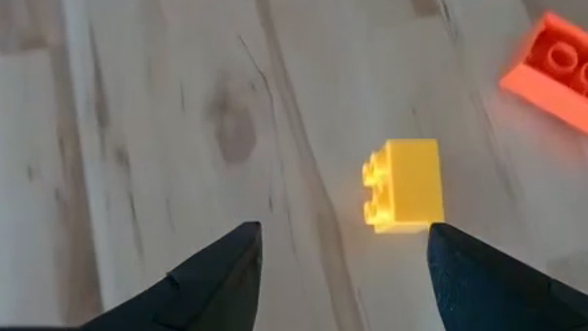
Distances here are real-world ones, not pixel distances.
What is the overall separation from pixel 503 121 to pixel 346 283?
0.10 meters

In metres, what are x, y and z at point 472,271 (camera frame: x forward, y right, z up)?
(0.083, 0.035, -0.021)

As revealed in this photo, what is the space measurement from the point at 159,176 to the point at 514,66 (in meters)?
0.16

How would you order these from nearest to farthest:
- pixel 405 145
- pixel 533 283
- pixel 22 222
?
pixel 533 283, pixel 405 145, pixel 22 222

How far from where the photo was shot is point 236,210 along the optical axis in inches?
7.27

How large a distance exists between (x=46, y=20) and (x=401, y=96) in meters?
0.17

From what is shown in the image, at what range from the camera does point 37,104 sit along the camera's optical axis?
0.20 meters

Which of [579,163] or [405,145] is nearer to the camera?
[405,145]

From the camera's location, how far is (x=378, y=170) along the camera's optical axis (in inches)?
6.48

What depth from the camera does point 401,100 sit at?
7.88 inches

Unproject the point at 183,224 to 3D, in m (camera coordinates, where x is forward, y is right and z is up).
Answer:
(0.183, -0.046, -0.024)

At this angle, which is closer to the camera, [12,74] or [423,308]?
[423,308]

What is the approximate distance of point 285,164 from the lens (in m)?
0.19

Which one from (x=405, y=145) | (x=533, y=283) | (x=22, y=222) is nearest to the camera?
(x=533, y=283)

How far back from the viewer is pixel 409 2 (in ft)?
0.70

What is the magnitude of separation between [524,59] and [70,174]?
0.652 feet

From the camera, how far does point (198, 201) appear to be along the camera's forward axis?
0.18m

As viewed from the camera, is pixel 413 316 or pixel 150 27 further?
pixel 150 27

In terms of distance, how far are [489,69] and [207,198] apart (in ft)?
0.47

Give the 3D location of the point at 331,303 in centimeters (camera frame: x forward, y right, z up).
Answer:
(17.6, 1.6, -5.6)

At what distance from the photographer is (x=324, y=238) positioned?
18.3 cm

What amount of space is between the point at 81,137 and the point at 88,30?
5.2 cm

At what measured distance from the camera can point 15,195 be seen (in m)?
0.18
